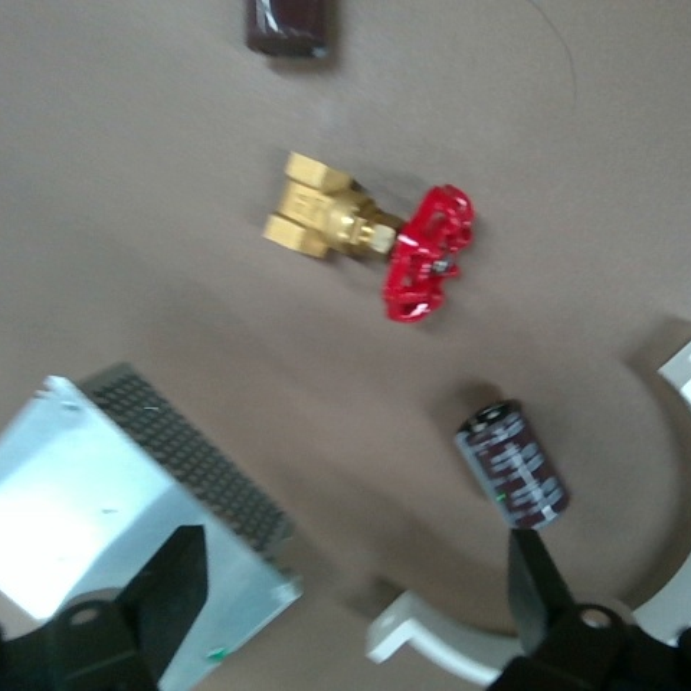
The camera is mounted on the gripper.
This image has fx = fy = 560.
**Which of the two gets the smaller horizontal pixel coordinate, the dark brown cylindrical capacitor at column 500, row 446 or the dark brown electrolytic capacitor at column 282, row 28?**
The dark brown electrolytic capacitor

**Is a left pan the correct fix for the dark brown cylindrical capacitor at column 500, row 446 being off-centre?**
No

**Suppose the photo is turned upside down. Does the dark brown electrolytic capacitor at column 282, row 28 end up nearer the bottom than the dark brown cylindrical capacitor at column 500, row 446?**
Yes

